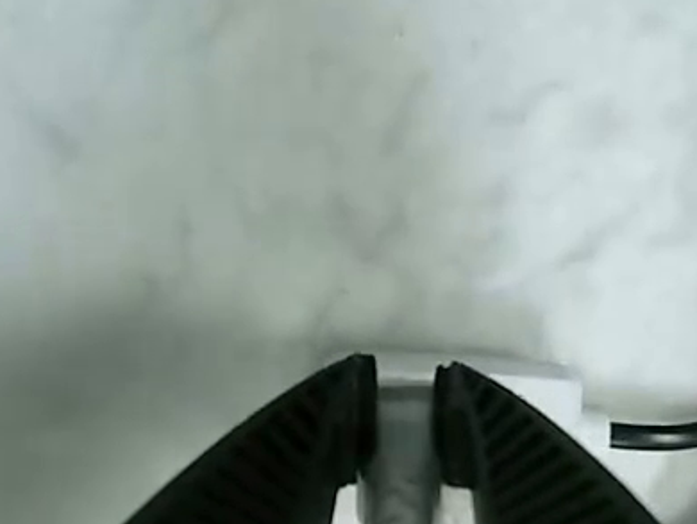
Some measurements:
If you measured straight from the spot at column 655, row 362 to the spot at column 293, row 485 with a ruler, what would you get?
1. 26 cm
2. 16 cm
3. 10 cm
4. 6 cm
3
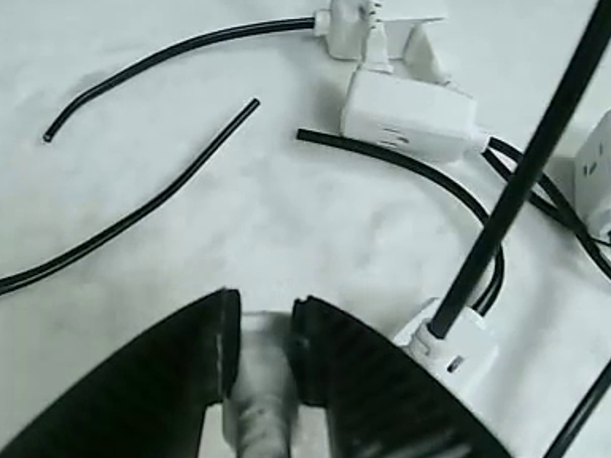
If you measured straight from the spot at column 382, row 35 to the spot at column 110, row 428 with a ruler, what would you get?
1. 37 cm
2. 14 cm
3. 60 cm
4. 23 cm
4
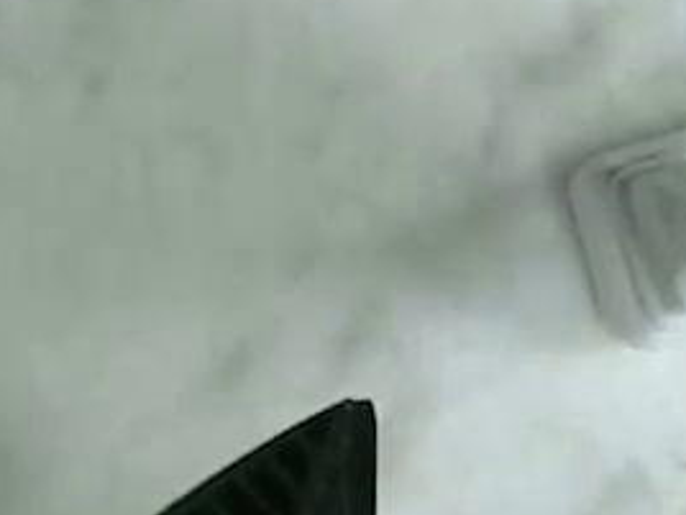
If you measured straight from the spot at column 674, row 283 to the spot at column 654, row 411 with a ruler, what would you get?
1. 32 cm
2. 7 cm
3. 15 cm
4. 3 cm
4
